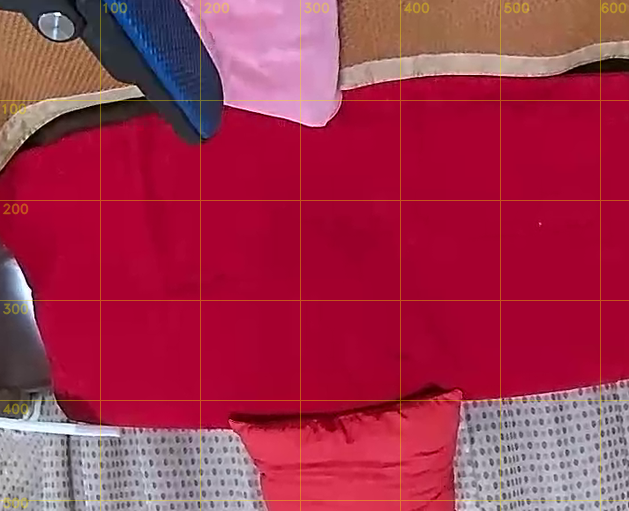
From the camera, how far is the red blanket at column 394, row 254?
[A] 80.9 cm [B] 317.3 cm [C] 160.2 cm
A
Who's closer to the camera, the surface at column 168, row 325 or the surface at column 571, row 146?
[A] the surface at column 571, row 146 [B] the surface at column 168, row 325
A
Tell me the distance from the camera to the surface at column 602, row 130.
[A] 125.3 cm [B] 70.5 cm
B
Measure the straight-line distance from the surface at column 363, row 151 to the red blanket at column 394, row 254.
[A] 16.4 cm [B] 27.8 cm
A
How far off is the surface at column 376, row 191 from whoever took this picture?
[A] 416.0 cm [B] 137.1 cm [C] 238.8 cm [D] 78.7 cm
D
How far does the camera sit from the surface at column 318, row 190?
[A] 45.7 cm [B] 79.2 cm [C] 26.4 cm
B
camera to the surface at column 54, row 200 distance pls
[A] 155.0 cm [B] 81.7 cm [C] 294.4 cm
B
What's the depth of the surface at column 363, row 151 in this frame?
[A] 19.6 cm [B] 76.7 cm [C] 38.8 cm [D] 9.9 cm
B
